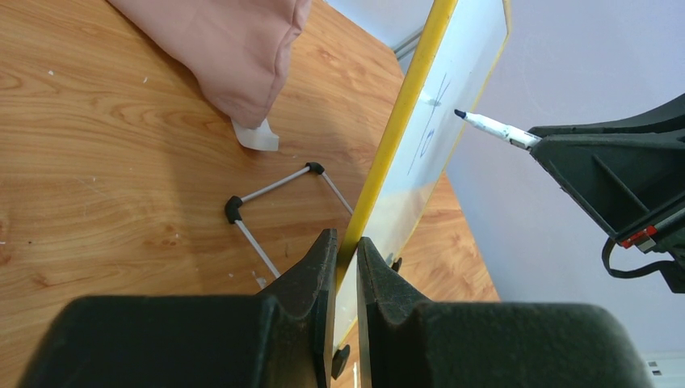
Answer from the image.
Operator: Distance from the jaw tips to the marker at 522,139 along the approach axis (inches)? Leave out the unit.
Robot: 3.1
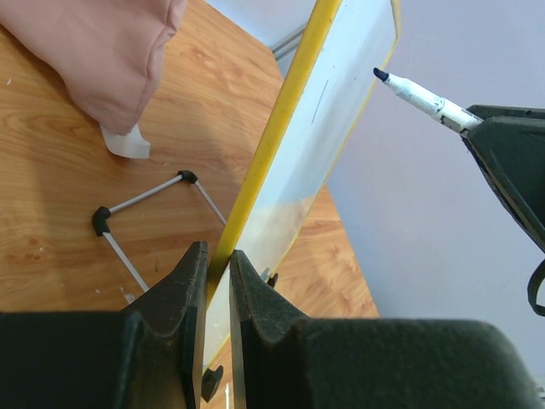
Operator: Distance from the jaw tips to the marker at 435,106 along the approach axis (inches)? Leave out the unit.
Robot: 2.3
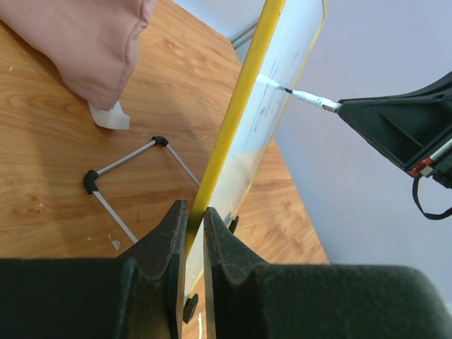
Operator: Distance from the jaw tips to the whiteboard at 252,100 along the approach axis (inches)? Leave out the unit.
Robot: 0.7
